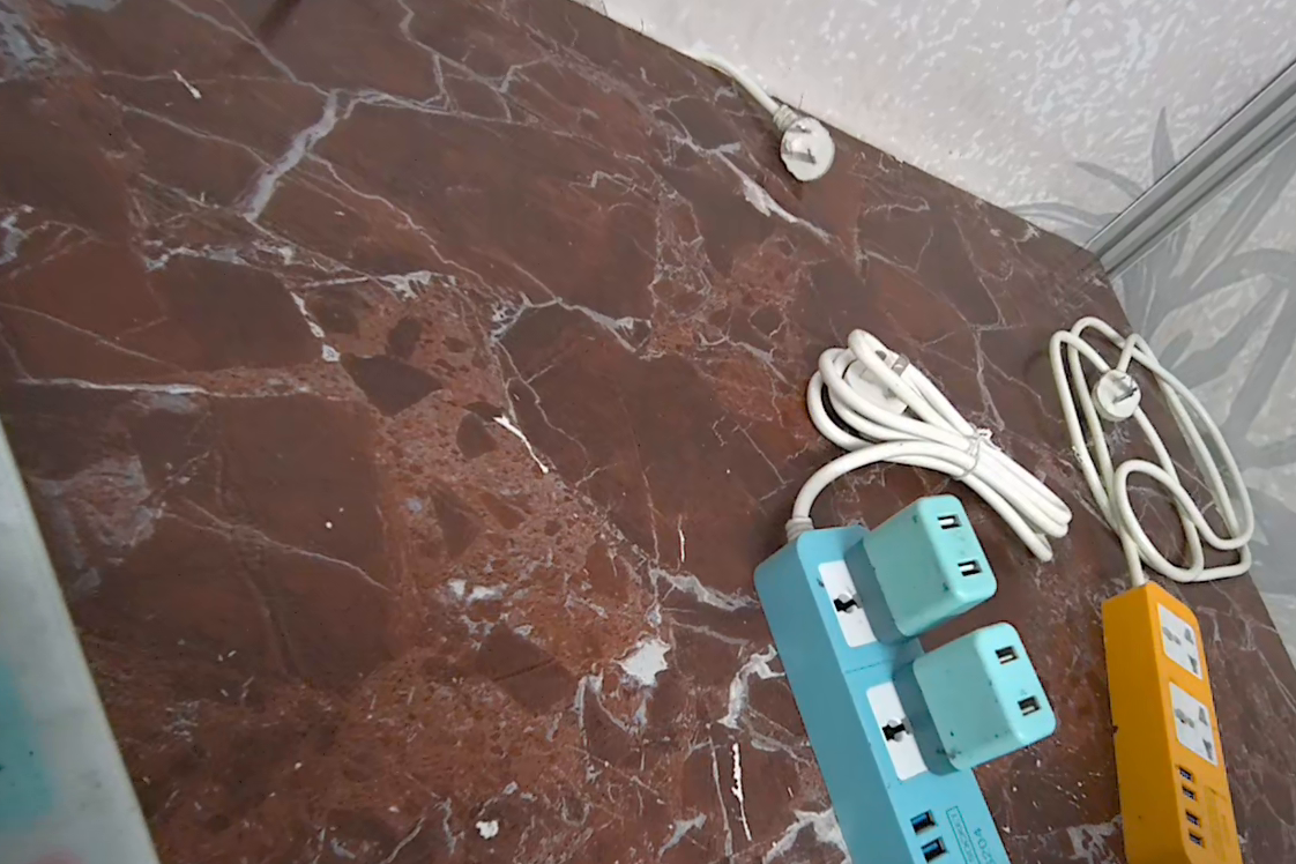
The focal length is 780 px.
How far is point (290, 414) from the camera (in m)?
0.253
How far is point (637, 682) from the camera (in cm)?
28.2
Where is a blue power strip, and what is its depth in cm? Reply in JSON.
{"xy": [911, 719], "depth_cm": 30.3}
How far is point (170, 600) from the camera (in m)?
0.213
